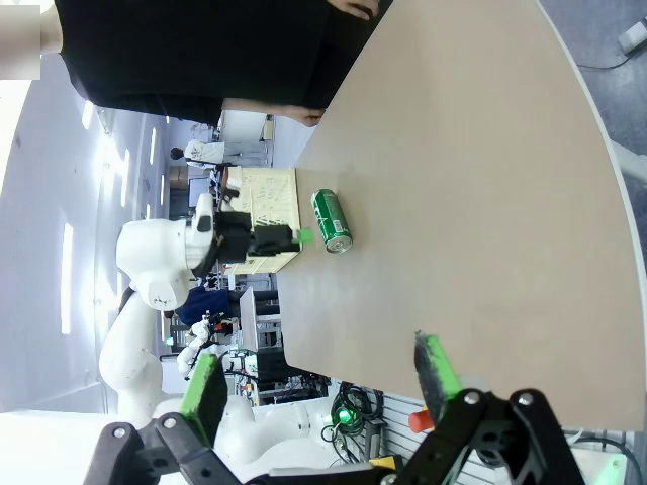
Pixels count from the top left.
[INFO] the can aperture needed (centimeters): 5.1
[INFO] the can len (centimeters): 13.0
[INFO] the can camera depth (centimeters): 67.1
